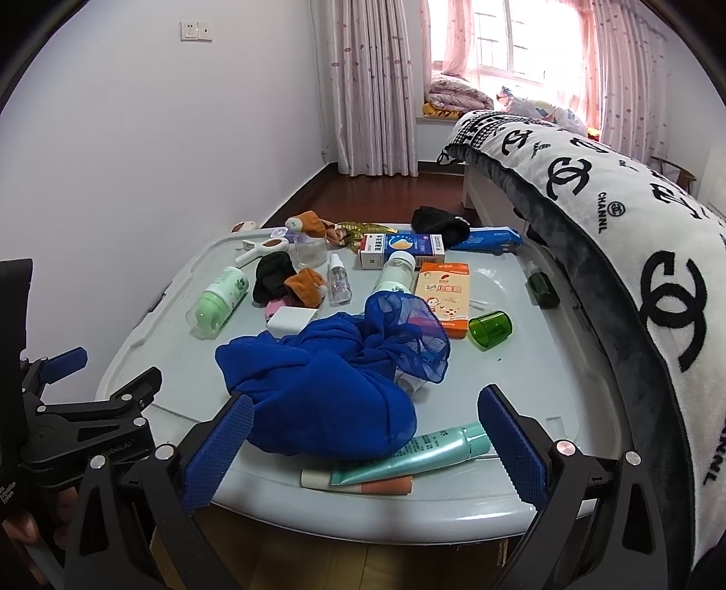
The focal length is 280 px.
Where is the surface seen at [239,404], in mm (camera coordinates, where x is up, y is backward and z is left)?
(-34, -93, 47)

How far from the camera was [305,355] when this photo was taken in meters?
0.167

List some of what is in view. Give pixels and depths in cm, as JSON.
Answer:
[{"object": "blue cloth", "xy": [327, 386], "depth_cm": 15.1}, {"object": "green cap", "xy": [490, 329], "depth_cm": 27.4}, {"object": "teal tube", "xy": [409, 459], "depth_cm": 17.4}]

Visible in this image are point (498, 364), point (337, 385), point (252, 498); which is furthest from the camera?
point (498, 364)

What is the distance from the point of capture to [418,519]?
161 millimetres

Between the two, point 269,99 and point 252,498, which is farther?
point 269,99

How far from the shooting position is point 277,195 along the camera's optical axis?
1.262 m

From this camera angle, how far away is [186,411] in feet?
0.778

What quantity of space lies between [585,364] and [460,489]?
0.653 feet

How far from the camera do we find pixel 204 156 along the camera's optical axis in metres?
0.708

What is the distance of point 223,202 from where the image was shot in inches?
34.06

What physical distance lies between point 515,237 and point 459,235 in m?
0.095

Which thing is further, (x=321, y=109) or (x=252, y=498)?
(x=321, y=109)

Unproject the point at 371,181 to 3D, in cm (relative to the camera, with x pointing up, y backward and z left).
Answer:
(95.3, -183.5, -4.5)

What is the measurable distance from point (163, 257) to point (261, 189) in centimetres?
62.9

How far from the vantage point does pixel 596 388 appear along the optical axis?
0.705 ft

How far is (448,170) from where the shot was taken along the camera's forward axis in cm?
186.3

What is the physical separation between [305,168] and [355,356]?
166.8 centimetres
